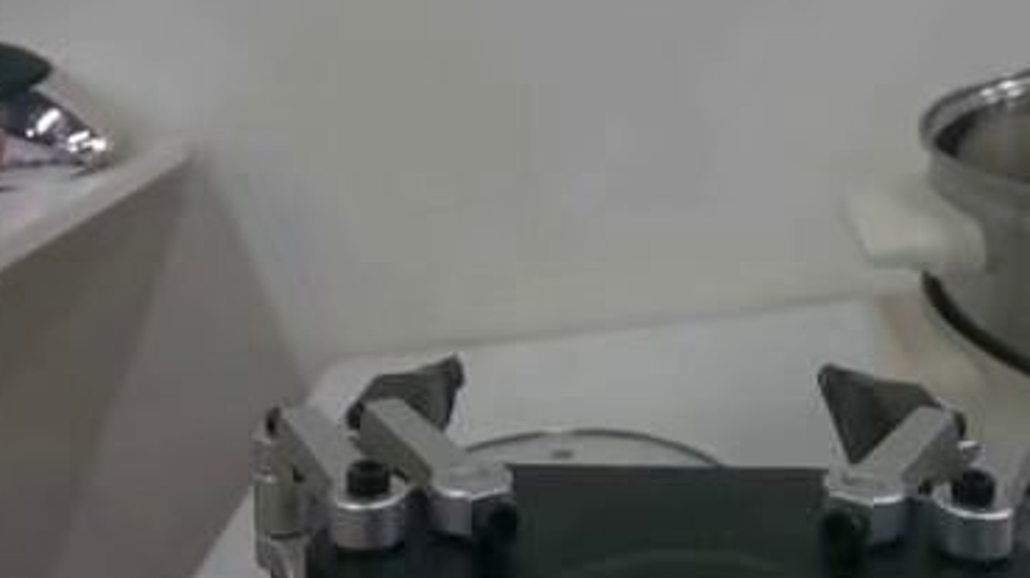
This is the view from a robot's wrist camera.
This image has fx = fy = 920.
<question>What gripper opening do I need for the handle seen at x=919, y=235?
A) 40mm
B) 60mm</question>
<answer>A</answer>
